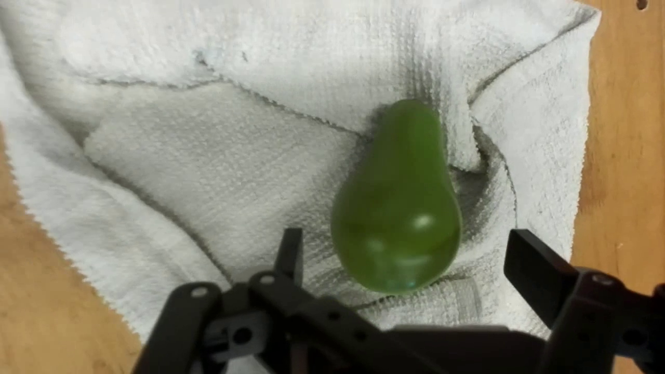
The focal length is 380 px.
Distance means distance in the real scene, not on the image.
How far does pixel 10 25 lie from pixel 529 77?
0.262 meters

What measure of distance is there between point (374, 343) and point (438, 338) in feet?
0.066

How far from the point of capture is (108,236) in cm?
18.1

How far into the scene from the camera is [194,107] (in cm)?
18.4

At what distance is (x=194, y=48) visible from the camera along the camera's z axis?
163mm

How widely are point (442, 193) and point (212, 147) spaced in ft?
0.376

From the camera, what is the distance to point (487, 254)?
0.740ft

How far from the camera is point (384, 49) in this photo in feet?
0.634

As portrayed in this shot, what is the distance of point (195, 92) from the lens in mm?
180

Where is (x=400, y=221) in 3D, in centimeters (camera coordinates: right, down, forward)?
(2.7, 1.3, 15.4)

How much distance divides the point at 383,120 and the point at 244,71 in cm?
7.0

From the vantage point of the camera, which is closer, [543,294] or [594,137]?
[543,294]

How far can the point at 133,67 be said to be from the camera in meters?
0.161

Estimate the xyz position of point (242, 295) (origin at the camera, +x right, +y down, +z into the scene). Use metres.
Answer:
(-0.027, 0.032, 0.114)

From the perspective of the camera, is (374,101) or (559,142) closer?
(374,101)

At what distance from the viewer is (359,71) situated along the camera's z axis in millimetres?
197

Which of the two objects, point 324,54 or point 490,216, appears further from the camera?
point 490,216
